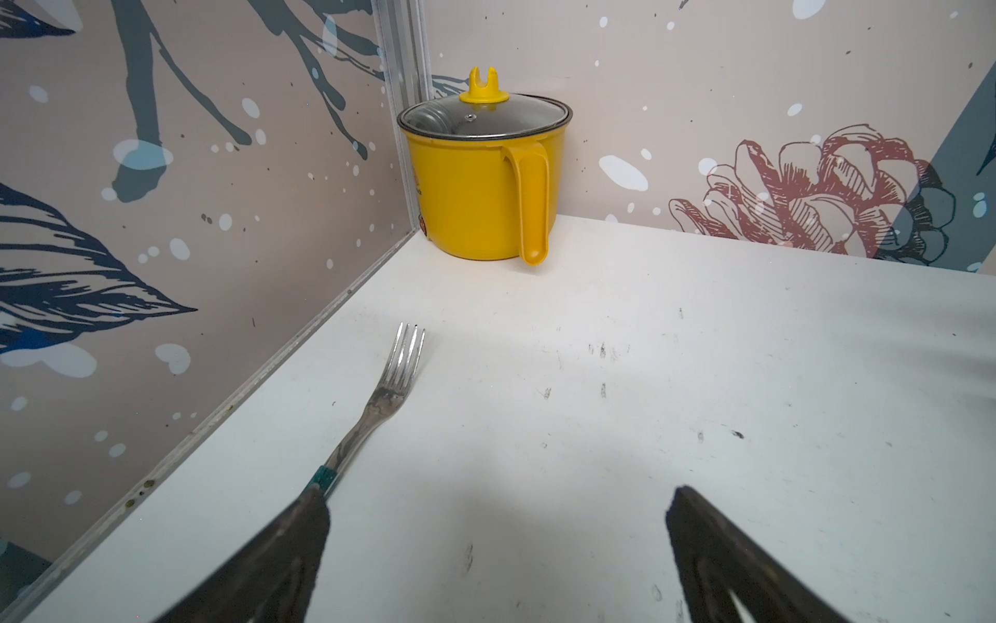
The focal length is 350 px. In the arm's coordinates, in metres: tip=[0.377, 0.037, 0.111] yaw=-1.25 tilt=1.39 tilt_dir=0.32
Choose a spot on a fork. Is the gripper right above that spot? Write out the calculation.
Fork: pixel (392, 390)
Going straight down, the gripper lands at: (497, 620)
Error right in the picture ≈ -0.073 m
Error up in the picture ≈ 0.118 m
Picture right, in the arm's axes = (cos(yaw), sin(yaw)) = (cos(-1.25), sin(-1.25)) = (0.315, -0.949)
Picture up, in the arm's axes = (-sin(yaw), cos(yaw)) = (0.949, 0.315)
Move = error right · picture right + error up · picture up = -0.073 · (0.315, -0.949) + 0.118 · (0.949, 0.315) = (0.089, 0.106) m
Goal = tip + move = (0.377, 0.037) + (0.089, 0.106) = (0.466, 0.143) m
Distance to move = √(0.089² + 0.106²) = 0.138 m
Lined up (within 0.02 m)? 0.138 ≥ 0.02, so no
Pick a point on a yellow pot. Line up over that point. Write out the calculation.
Yellow pot: pixel (485, 137)
Going straight down, the gripper lands at: (497, 620)
Error right in the picture ≈ -0.008 m
Error up in the picture ≈ 0.260 m
Picture right, in the arm's axes = (cos(yaw), sin(yaw)) = (cos(-1.25), sin(-1.25)) = (0.315, -0.949)
Picture up, in the arm's axes = (-sin(yaw), cos(yaw)) = (0.949, 0.315)
Move = error right · picture right + error up · picture up = -0.008 · (0.315, -0.949) + 0.260 · (0.949, 0.315) = (0.244, 0.089) m
Goal = tip + move = (0.377, 0.037) + (0.244, 0.089) = (0.621, 0.126) m
Distance to move = √(0.244² + 0.089²) = 0.260 m
Lined up to begin with (within 0.02 m)? 0.260 ≥ 0.02, so no
